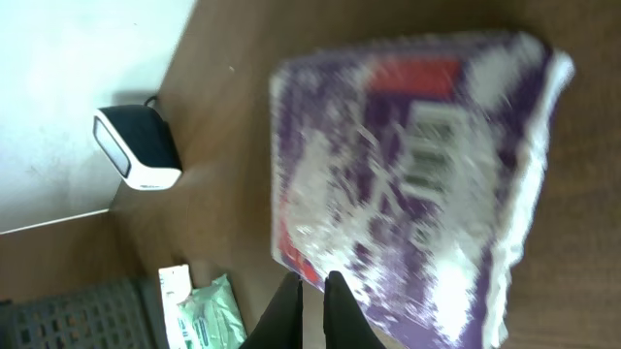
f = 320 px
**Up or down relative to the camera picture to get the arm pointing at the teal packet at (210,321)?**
To be aimed dead at the teal packet at (210,321), I should move in my camera view down.

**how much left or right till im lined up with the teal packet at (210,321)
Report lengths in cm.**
The left/right gap between the gripper fingers and the teal packet at (210,321) measures 12cm to the left.

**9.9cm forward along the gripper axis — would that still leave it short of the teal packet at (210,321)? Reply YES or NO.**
YES

